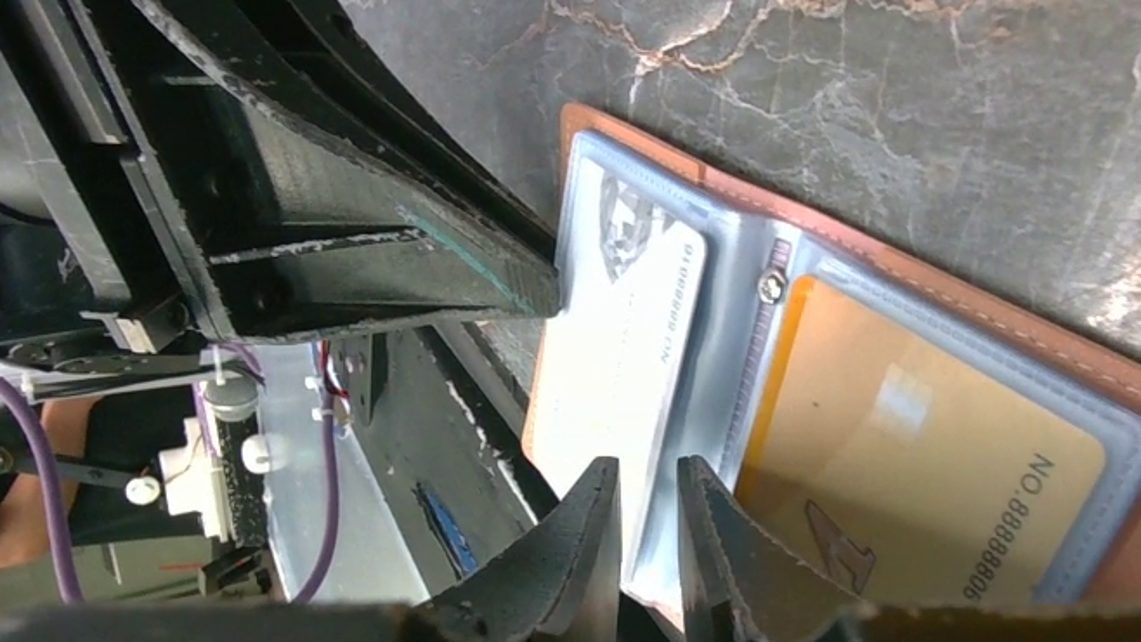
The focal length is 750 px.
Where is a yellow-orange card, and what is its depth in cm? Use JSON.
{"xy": [916, 476], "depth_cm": 11.1}
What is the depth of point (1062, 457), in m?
0.094
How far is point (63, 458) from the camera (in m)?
1.229
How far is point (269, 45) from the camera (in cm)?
15.7
